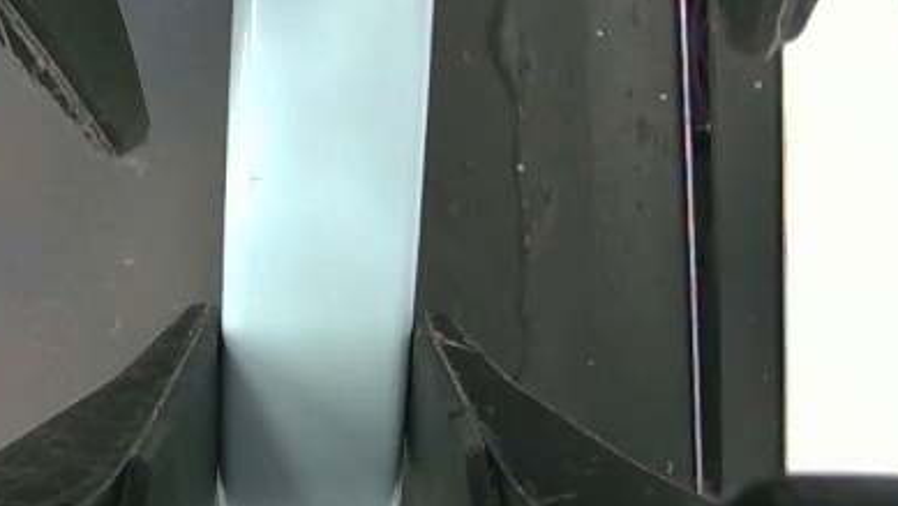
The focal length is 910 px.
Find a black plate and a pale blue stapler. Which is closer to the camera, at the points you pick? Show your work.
Black plate: pixel (569, 125), depth ~ 36.2 cm
Pale blue stapler: pixel (324, 195), depth ~ 12.8 cm
Depths: 12.8 < 36.2
Closer to the camera: pale blue stapler
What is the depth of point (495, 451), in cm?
8.6
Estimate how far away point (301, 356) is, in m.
0.131
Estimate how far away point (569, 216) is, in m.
0.363
